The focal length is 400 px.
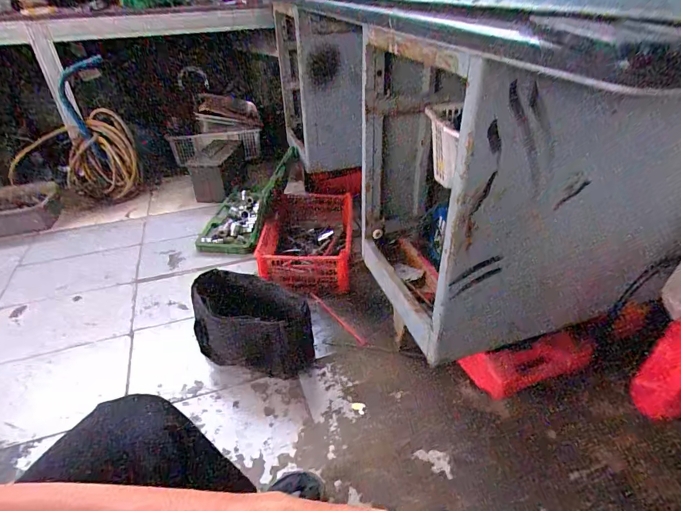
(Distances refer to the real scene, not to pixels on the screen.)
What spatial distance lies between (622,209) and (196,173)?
5.248 ft

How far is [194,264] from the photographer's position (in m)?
1.352

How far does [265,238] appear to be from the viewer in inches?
54.98

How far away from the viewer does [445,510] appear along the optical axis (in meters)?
0.748

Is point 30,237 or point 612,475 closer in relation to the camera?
point 612,475

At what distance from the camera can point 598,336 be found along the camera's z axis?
869 millimetres

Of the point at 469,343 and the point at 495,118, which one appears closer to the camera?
the point at 495,118

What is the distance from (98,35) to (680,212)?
1.680 meters

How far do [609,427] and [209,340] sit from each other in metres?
0.924

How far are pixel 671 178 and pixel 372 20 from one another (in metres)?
0.544

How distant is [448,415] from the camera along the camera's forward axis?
893 mm

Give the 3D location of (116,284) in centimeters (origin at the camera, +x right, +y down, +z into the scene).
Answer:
(-72.4, 9.5, 128.4)

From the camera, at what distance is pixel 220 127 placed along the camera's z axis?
73.38 inches

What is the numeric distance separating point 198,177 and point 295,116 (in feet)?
1.699

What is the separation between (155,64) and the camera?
1.651 metres

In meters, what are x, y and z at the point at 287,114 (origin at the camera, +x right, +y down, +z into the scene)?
(-0.239, -0.638, 1.792)

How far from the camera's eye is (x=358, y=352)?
3.437 ft

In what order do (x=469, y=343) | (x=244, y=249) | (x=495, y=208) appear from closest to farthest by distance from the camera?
(x=495, y=208) → (x=469, y=343) → (x=244, y=249)

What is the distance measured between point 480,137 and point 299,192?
1.165 m

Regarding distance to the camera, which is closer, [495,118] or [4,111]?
[495,118]

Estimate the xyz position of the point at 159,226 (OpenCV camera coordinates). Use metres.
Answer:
(-0.678, -0.108, 1.490)

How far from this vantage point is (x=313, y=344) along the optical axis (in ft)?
3.459

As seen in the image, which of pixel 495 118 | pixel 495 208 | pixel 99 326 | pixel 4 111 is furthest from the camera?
pixel 4 111
